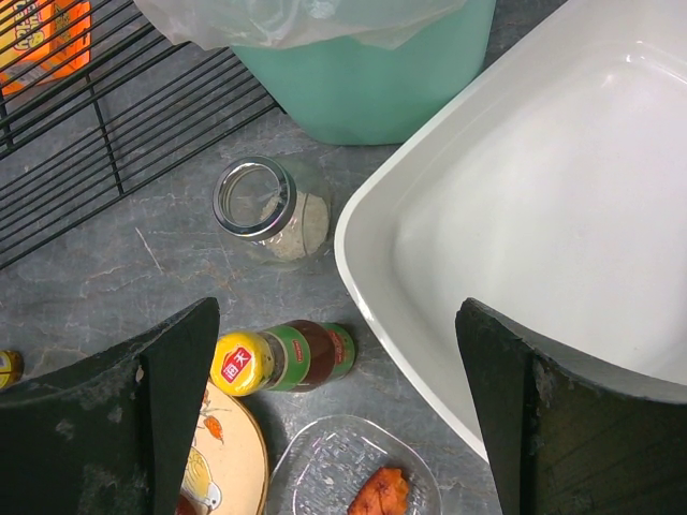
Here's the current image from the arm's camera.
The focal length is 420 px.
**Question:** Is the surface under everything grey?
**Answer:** Yes, the surface is grey.

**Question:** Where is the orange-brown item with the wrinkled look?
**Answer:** It is in the clear dish, next to the patterned plate.

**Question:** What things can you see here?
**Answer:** There is a white tub, a green bin with a plastic liner, a black wire rack, a glass jar, a yellow-capped bottle, a patterned plate, a clear dish with an orange-brown item, and an orange package.

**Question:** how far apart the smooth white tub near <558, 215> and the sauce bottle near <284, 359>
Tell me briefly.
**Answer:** Roughly 27 centimetres in a straight line.

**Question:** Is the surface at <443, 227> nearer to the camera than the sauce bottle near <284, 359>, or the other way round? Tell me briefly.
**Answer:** The sauce bottle near <284, 359> is nearer.

